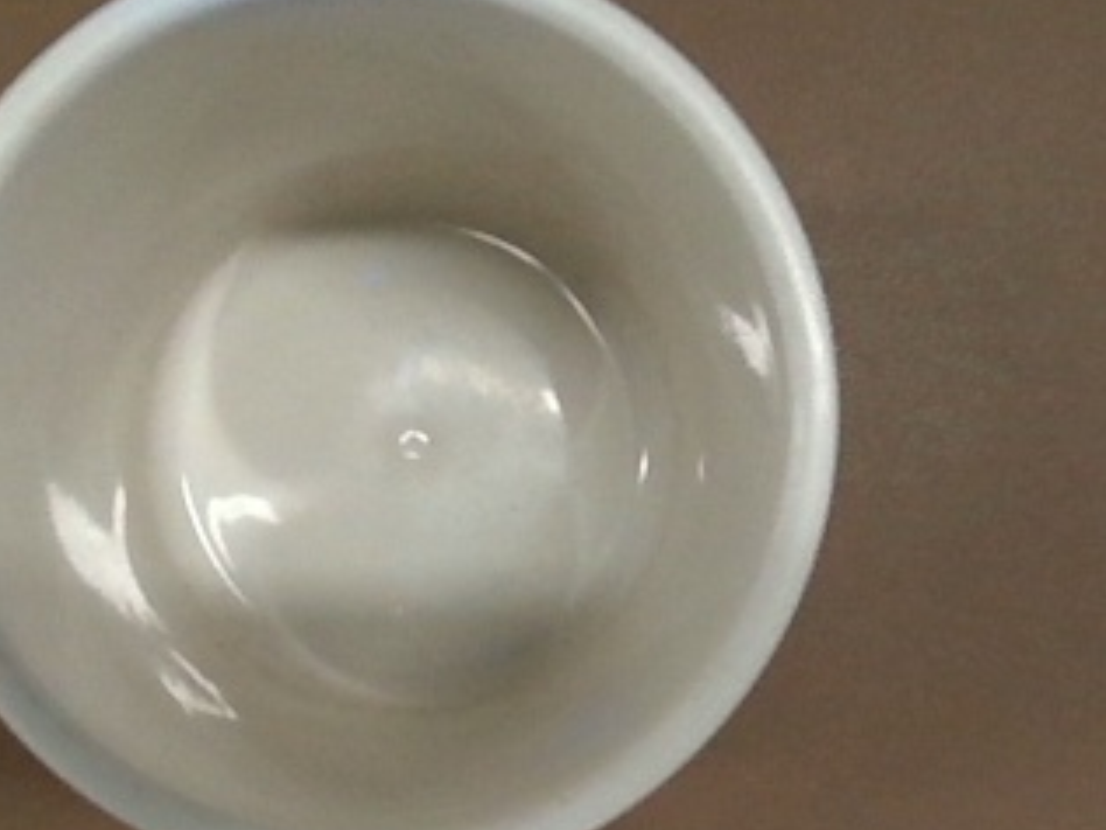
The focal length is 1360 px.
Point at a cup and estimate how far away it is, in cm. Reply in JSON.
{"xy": [365, 365], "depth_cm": 21.8}
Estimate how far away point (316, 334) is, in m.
0.218
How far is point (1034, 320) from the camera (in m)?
0.219
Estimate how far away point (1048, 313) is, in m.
0.219
